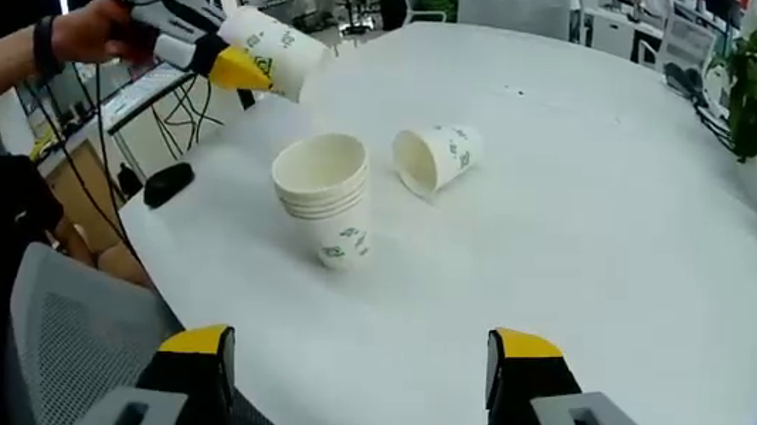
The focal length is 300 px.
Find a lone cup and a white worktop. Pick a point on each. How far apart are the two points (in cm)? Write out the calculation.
Lone cup: pixel (437, 155), depth: about 29.2 cm
White worktop: pixel (584, 248), depth: about 22.9 cm
Gap in the image plane: about 17.3 cm
Depth gap = 29.2 - 22.9 = 6.3 cm
Straight-line distance = sqrt(gap in the image plane^2 + depth gap^2) = sqrt(17.3^2 + 6.3^2) = 18.4 cm
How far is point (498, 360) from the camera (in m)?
0.081
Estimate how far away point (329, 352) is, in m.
0.209
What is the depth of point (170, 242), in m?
0.326
